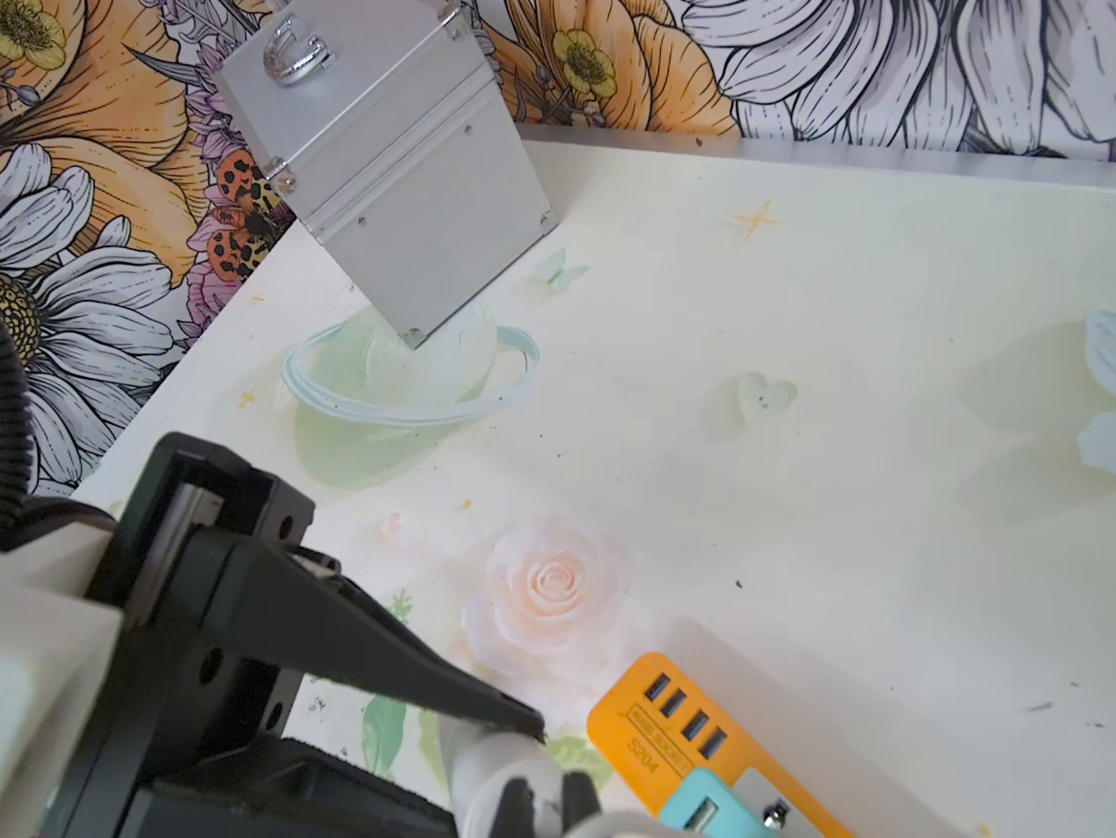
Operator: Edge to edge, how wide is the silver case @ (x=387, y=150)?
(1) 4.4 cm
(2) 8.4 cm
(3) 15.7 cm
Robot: (3)
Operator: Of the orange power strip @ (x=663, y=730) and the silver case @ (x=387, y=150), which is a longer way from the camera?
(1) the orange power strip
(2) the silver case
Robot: (2)
